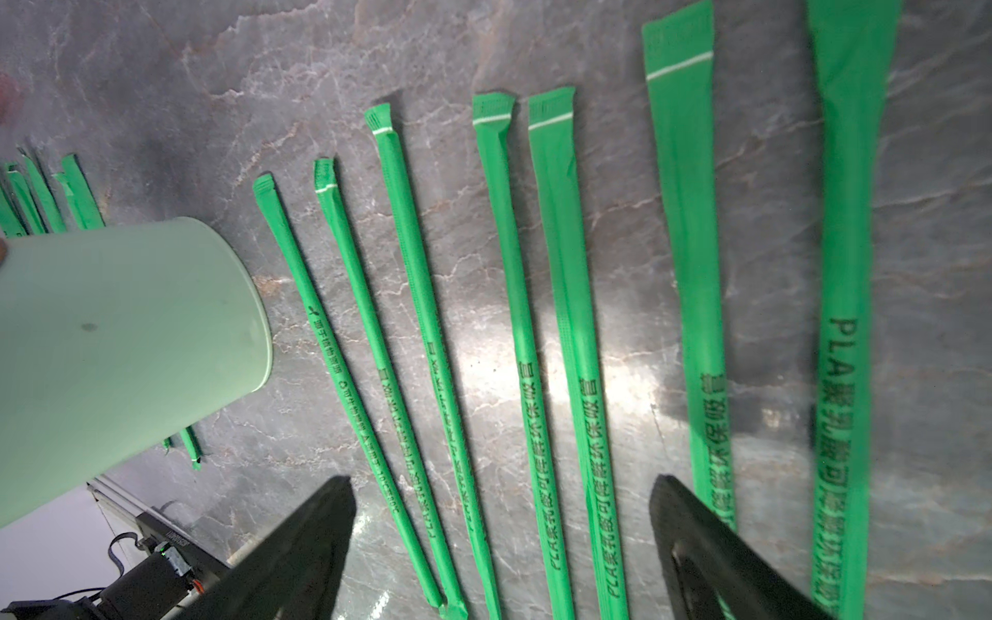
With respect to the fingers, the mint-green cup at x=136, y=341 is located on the left.
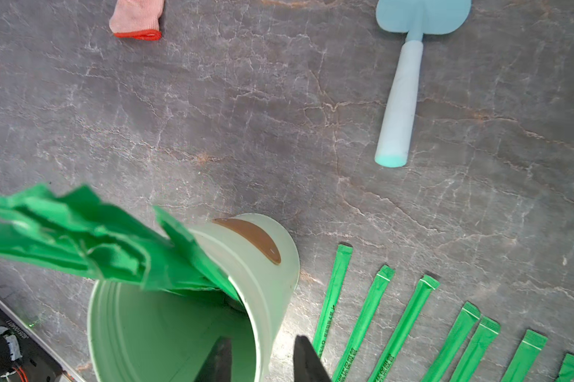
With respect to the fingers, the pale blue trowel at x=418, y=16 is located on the right.
